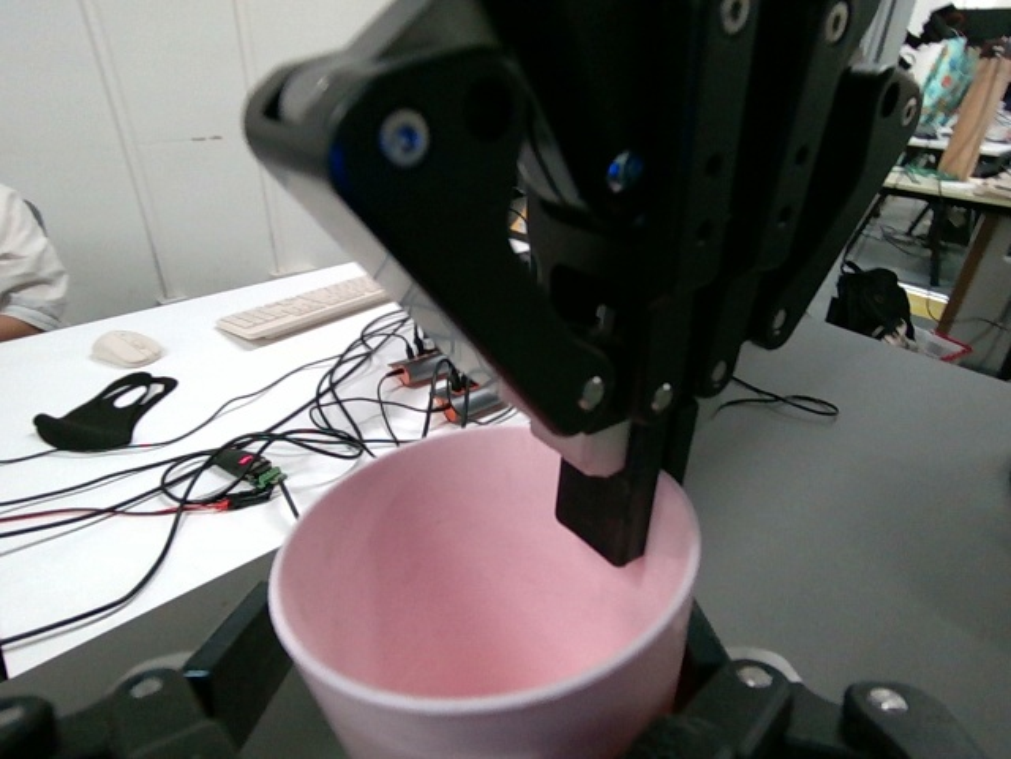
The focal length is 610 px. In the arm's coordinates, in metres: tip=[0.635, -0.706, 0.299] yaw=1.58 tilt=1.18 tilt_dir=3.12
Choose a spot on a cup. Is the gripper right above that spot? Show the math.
Cup: at (476, 611)
Going straight down, the gripper lands at: (471, 667)
Offset right in the picture: about 0.001 m
Offset up in the picture: about 0.008 m
Picture right, in the arm's axes = (cos(yaw), sin(yaw)) = (cos(1.58), sin(1.58)) = (-0.009, 1.000)
Picture up, in the arm's axes = (-sin(yaw), cos(yaw)) = (-1.000, -0.009)
Move = offset right * picture right + offset up * picture up = 0.001 * (-0.009, 1.000) + 0.008 * (-1.000, -0.009) = (-0.008, 0.001) m
New position = tip + move = (0.635, -0.706) + (-0.008, 0.001) = (0.627, -0.705) m
Length of the move = sqrt((-0.008)^2 + 0.001^2) = 0.008 m
Lined up (within 0.02 m)? 0.008 < 0.02, so yes
